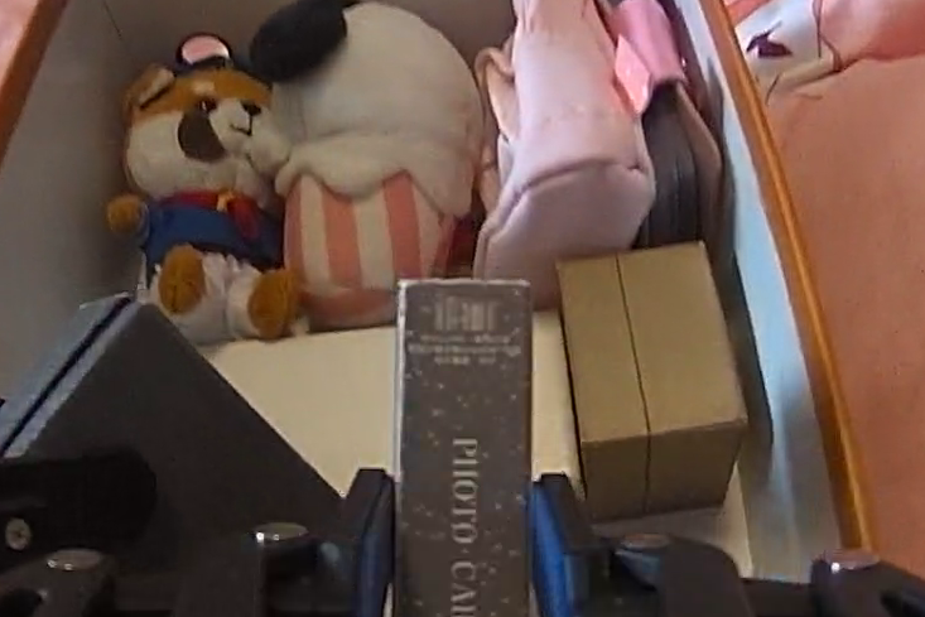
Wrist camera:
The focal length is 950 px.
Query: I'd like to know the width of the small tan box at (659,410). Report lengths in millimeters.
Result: My estimate is 43 mm.
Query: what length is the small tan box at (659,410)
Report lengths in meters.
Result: I'd guess 0.078 m.
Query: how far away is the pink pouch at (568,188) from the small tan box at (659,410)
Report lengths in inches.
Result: I get 2.5 in.
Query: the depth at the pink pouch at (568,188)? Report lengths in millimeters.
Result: The pink pouch at (568,188) sits about 255 mm away.
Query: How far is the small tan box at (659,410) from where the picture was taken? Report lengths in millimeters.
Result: Depth: 239 mm.
